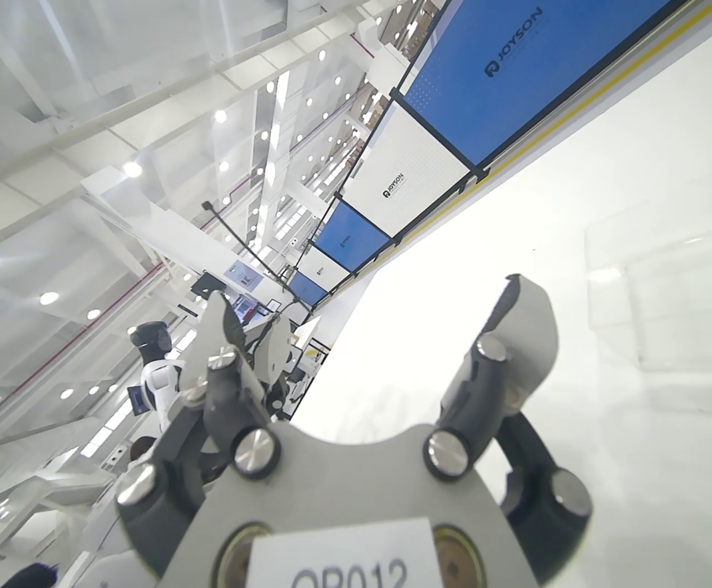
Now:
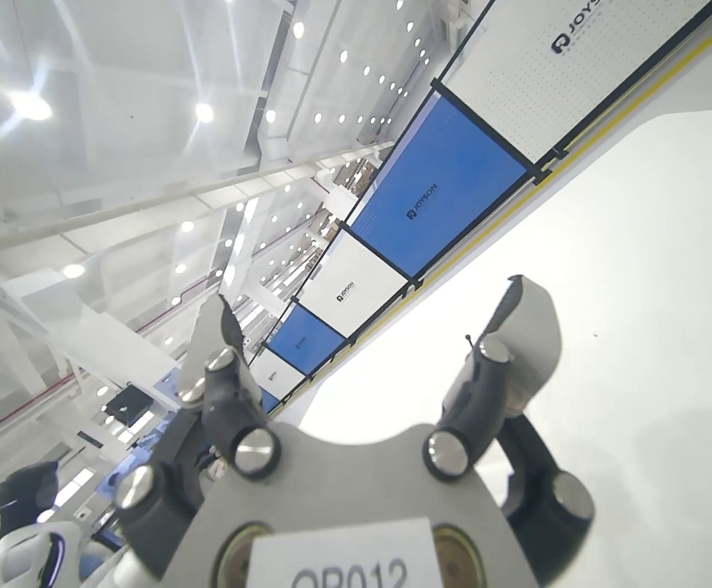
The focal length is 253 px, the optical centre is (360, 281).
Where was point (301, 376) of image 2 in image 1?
[346, 273]
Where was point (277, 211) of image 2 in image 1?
[311, 91]
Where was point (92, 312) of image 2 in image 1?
[159, 209]
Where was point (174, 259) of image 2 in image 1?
[216, 156]
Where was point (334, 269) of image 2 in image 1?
[380, 160]
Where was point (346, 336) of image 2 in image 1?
[391, 236]
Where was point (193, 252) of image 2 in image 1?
[232, 148]
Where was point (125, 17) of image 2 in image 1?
out of view
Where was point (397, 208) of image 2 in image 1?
[472, 62]
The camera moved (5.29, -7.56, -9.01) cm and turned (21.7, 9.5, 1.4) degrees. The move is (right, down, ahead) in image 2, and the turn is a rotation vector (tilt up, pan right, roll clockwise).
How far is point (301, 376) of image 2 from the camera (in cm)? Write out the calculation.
In image 1: (346, 273)
Lens distortion: small
Corrected for the turn = (346, 273) rotated by (-21.7, -9.5, -1.4) degrees = (301, 375)
Shift in y = 375 − 376 = -1 px, too small to triangulate
Depth by eye ≈ 410.2 cm
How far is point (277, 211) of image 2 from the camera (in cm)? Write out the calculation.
In image 1: (311, 91)
Lens distortion: small
Corrected for the turn = (311, 91) rotated by (-21.7, -9.5, -1.4) degrees = (275, 209)
Shift in x = 275 − 277 = -2 px, too small to triangulate
Depth by eye ≈ 676.3 cm
